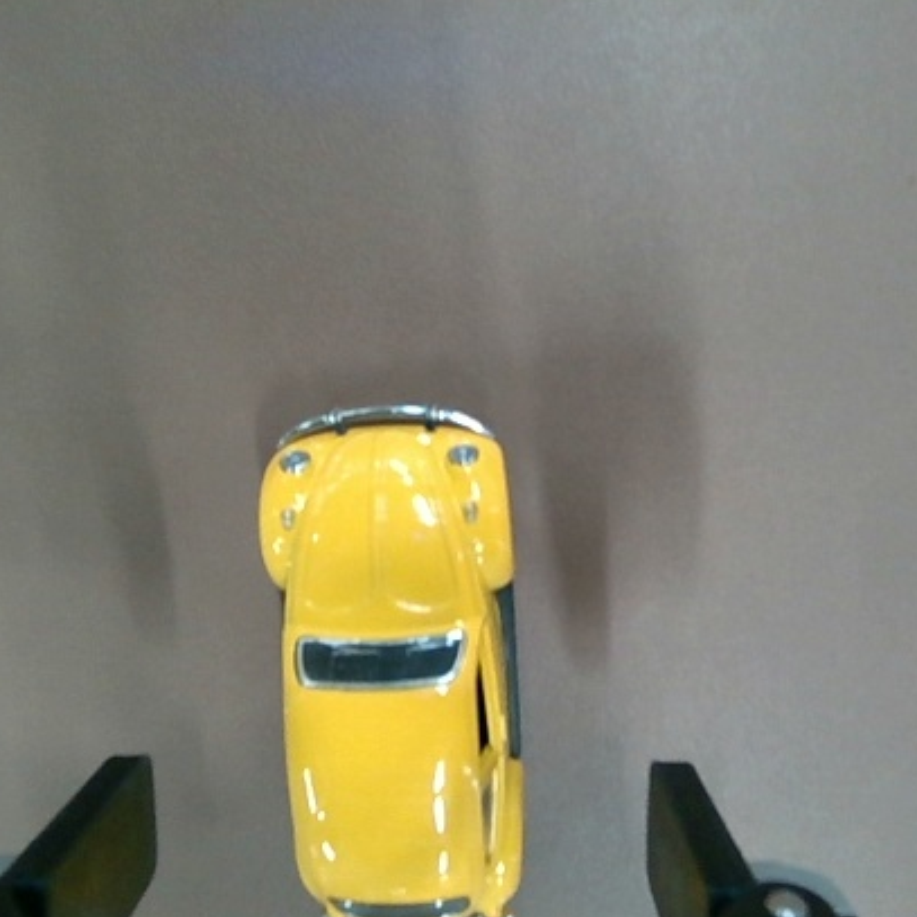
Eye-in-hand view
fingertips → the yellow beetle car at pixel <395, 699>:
25 millimeters.
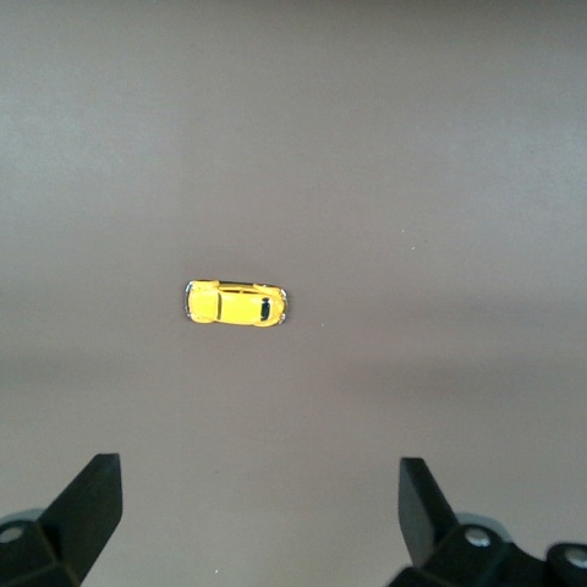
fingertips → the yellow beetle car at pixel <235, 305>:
349 millimeters.
